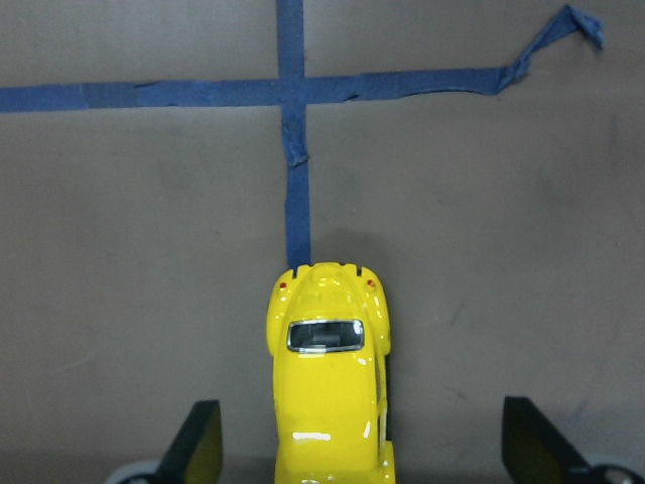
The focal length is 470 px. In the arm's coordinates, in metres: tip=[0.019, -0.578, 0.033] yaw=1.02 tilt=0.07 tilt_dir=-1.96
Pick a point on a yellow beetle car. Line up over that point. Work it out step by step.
Yellow beetle car: at (328, 320)
Spot straight below the gripper: (360, 414)
Offset right in the picture ≈ -0.011 m
Offset up in the picture ≈ 0.032 m
Picture right, in the arm's axes = (cos(yaw), sin(yaw)) = (cos(1.02), sin(1.02)) = (0.523, 0.852)
Picture up, in the arm's axes = (-sin(yaw), cos(yaw)) = (-0.852, 0.523)
Move = offset right × picture right + offset up × picture up = -0.011 × (0.523, 0.852) + 0.032 × (-0.852, 0.523) = (-0.033, 0.007) m
New position = tip + move = (0.019, -0.578) + (-0.033, 0.007) = (-0.014, -0.571) m
Distance to move = √((-0.033)² + 0.007²) = 0.034 m
Lined up to begin with (within 0.02 m)? 0.034 ≥ 0.02, so no
